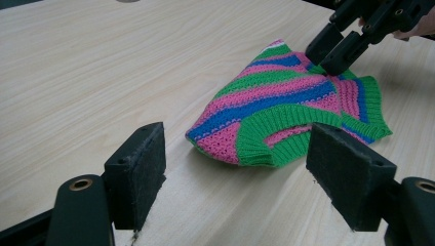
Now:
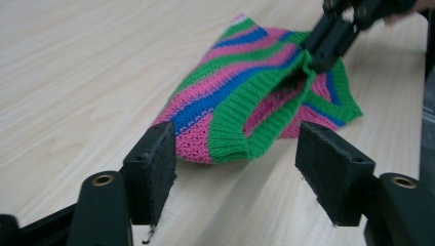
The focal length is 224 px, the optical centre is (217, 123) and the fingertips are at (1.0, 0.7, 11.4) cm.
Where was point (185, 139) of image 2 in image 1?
[215, 139]
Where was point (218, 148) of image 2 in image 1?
[244, 150]
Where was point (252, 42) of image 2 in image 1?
[286, 65]
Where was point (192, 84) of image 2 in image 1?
[226, 94]
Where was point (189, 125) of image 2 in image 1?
[220, 128]
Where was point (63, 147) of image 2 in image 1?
[114, 142]
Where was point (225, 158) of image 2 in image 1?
[250, 160]
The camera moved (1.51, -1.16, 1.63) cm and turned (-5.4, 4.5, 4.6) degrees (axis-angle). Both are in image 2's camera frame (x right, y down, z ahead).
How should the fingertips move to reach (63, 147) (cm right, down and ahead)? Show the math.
Same point in image 1: (114, 142)
Lens distortion: small
With the camera's turn undone = (114, 142) rotated by (5.4, -4.5, -4.6) degrees = (94, 130)
Parallax in x = 94 − 63 = 31 px
Pixels from centre = 94 − 217 = -123 px
Depth = (focal length × move right − pixels from centre × move ahead) ÷ parallax = (224 × 1.51 − (-123) × 1.63) ÷ 31 = (338.24 − (-200.49)) ÷ 31 = 538.73 ÷ 31 = 17.4 cm
Right of the camera ≈ -12.2 cm
Down from the camera ≈ 1.9 cm
Offset = (right, down, depth) − fingertips = (-12.2, 1.9, 17.4) − (1.0, 0.7, 11.4) = (-13.2, 1.2, 6.0) cm
Between the fingers? no
